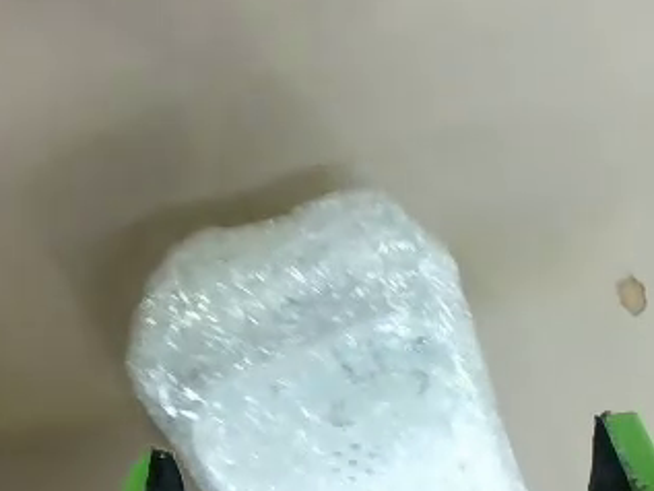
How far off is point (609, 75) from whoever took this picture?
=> 21.3 centimeters
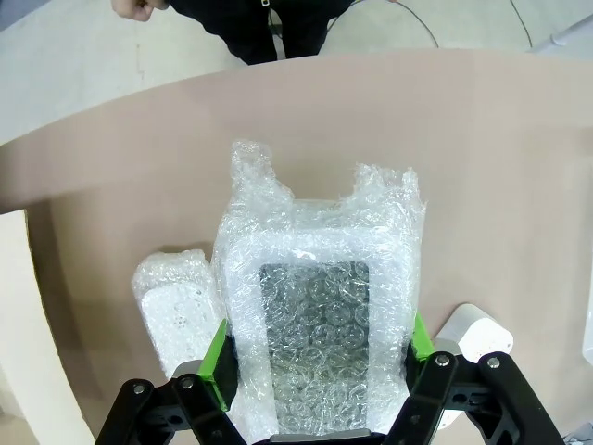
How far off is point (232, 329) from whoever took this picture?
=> 11.9 centimeters
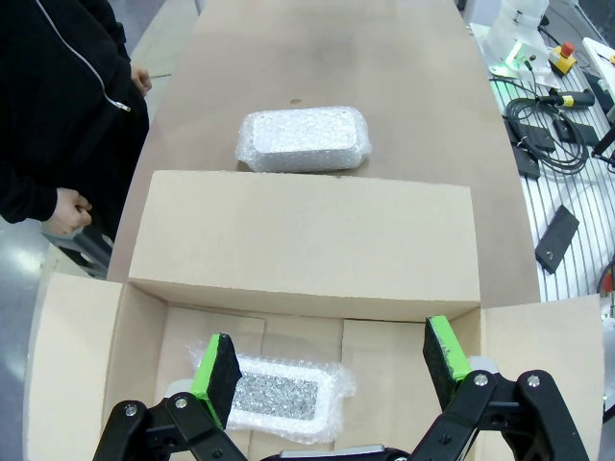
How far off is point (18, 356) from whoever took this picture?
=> 126.1 centimeters
